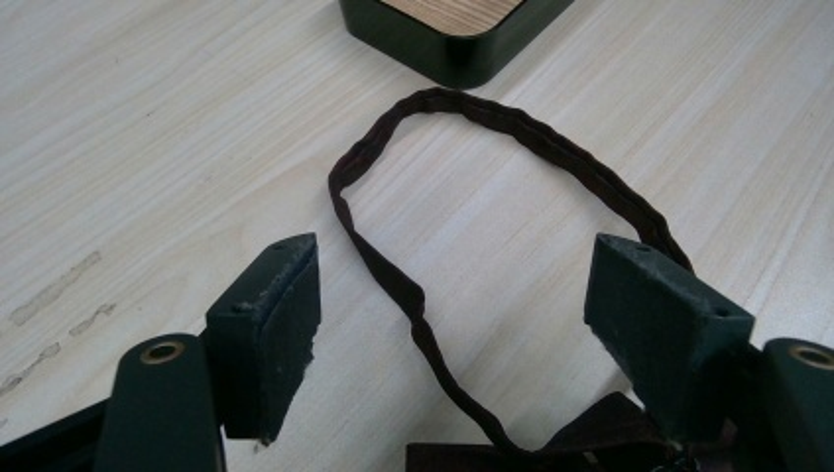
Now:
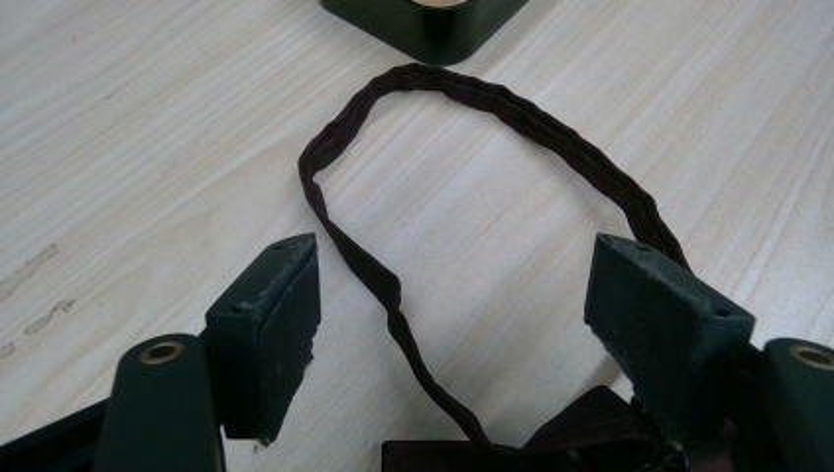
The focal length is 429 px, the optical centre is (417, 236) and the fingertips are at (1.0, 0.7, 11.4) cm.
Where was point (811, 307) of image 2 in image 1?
[818, 324]
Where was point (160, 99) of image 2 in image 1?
[196, 117]
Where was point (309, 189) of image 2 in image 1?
[338, 203]
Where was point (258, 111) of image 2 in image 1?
[288, 129]
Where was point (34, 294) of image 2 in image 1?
[78, 297]
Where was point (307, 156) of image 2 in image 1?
[336, 173]
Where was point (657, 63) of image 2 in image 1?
[668, 90]
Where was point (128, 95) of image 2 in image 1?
[167, 113]
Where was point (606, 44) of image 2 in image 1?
[619, 70]
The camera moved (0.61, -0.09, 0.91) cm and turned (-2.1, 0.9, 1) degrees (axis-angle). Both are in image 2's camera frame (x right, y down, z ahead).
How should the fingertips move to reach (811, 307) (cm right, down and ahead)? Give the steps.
Match in image 1: (818, 324)
Lens distortion: small
Corrected for the turn = (818, 324) rotated by (2.1, -0.9, -1) degrees = (804, 300)
Shift in x = 804 - 811 = -7 px, too small to triangulate
Estimated depth: about 14.2 cm
Right of the camera: about 13.2 cm
Down from the camera: about 2.4 cm
From the fingertips = (right, down, depth) - fingertips = (13.2, 2.4, 14.2) - (1.0, 0.7, 11.4) = (12.2, 1.7, 2.8) cm
Would closing now pinch that exact spot? no
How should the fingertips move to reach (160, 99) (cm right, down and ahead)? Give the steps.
Match in image 1: (196, 117)
Lens distortion: small
Corrected for the turn = (196, 117) rotated by (2.1, -0.9, -1) degrees = (183, 103)
Shift in x = 183 - 160 = 23 px
Pixels from centre = 183 - 417 = -234 px
Depth = (focal length * move right - pixels from centre * move ahead) / shift = (429 * 0.61 - (-234) * 0.91) / 23 = (261.69 - (-212.94)) / 23 = 474.63 / 23 = 20.6 cm
Right of the camera = (x - centre x) * depth / focal length = (160 - 417) * 20.6 / 429 = -12.3 cm
Down from the camera = (y - centre y) * depth / focal length = (99 - 236) * 20.6 / 429 = -6.6 cm
From the fingertips = (right, down, depth) - fingertips = (-12.3, -6.6, 20.6) - (1.0, 0.7, 11.4) = (-13.3, -7.3, 9.2) cm
Would closing now pinch that exact spot? no
